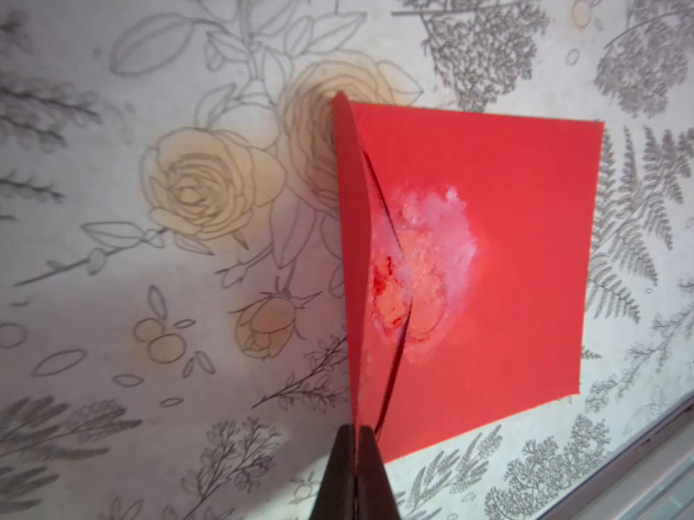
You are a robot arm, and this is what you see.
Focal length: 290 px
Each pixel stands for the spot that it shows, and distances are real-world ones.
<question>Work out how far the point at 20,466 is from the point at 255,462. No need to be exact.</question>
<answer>6cm</answer>
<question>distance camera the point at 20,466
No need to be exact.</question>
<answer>8cm</answer>
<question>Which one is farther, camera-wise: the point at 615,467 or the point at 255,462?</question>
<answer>the point at 615,467</answer>
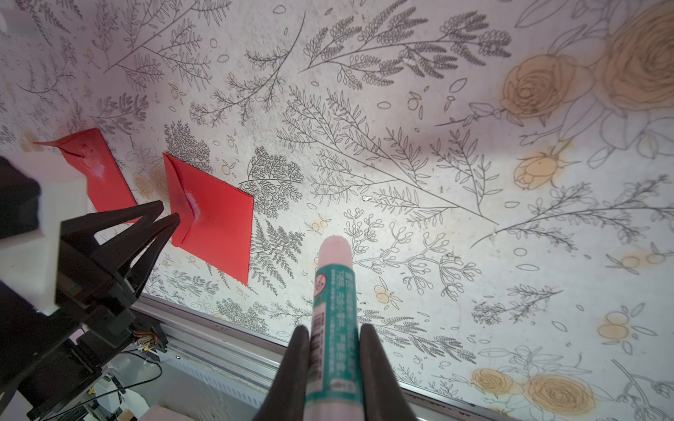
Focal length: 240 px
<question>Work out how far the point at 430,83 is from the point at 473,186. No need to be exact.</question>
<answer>6cm</answer>
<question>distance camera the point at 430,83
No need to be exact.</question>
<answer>12cm</answer>
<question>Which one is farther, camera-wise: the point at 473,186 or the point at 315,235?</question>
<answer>the point at 315,235</answer>
